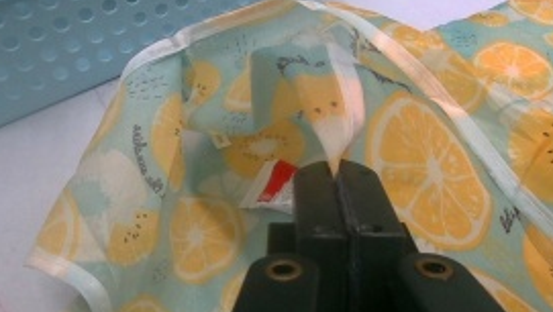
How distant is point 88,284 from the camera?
15.6 cm

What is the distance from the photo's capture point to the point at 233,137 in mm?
198

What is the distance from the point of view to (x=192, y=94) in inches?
7.80

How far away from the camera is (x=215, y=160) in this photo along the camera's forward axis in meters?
0.209

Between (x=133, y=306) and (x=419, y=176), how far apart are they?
0.419 ft

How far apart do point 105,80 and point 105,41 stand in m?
0.030

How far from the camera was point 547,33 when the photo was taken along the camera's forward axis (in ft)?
0.981

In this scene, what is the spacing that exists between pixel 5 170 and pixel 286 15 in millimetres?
201

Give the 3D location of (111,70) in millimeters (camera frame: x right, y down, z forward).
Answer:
(-111, -58, 305)

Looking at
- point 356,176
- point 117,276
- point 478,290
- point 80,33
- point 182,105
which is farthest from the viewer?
point 80,33

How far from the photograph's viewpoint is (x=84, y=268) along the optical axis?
161 millimetres

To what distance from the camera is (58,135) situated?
0.285 metres

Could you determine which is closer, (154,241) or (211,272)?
(154,241)

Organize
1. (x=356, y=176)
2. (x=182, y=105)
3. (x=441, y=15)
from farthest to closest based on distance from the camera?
(x=441, y=15)
(x=182, y=105)
(x=356, y=176)

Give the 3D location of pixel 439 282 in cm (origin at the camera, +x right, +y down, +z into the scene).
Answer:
(2.5, 2.0, 6.8)

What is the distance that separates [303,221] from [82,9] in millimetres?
237

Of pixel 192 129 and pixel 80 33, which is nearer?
pixel 192 129

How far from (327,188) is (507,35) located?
257mm

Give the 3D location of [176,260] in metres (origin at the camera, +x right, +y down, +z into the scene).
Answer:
(-0.048, 0.050, 0.212)

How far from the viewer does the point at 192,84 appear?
0.197 m

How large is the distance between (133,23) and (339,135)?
0.645ft

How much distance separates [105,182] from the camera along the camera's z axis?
0.576ft

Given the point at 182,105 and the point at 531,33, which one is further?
the point at 531,33
